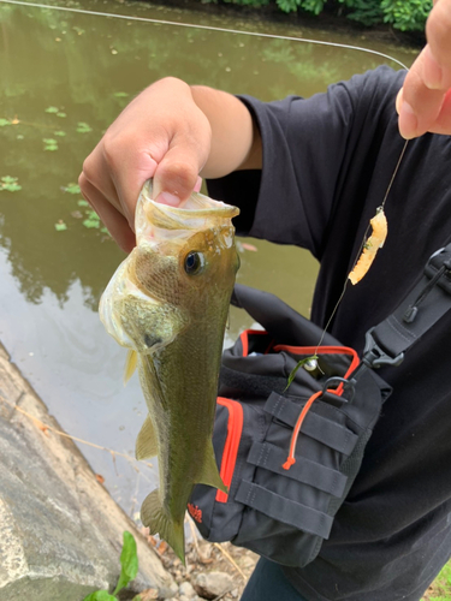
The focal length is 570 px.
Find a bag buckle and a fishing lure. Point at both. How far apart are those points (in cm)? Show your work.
Bag buckle: at (378, 353), depth ≈ 46.1 cm
Fishing lure: at (371, 247), depth ≈ 43.4 cm
Difference in the image plane ≈ 8.5 cm
Depth difference = 46.1 − 43.4 = 2.7 cm
Straight-line distance = √(difference in the image plane² + depth difference²) = √(8.5² + 2.7²) = 8.9 cm
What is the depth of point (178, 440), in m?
0.463
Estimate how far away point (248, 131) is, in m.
0.530
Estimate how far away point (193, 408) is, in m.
0.441
